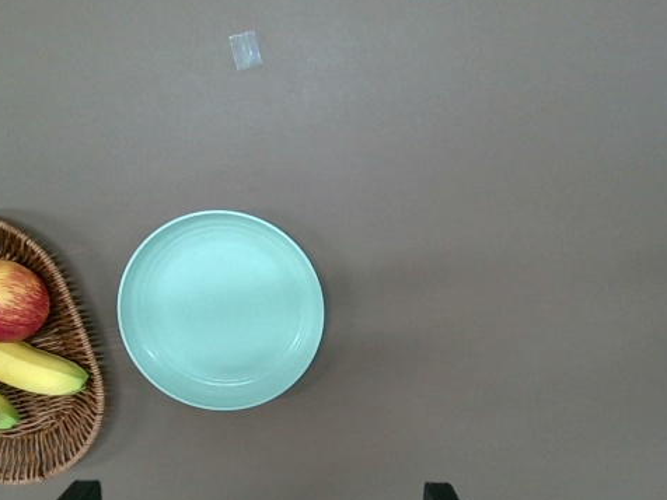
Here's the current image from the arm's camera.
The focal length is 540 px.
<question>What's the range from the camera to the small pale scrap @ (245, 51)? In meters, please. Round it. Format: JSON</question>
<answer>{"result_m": 0.50}</answer>
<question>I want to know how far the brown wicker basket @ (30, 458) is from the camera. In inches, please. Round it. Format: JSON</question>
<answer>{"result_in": 21}</answer>
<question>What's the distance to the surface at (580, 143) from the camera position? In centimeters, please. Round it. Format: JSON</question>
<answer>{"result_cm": 54}</answer>
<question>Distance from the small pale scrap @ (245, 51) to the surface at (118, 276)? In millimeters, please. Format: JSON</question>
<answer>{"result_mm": 246}</answer>
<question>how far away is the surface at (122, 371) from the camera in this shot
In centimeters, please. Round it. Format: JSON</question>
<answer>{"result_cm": 54}</answer>
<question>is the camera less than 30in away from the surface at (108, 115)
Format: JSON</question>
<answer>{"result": true}</answer>
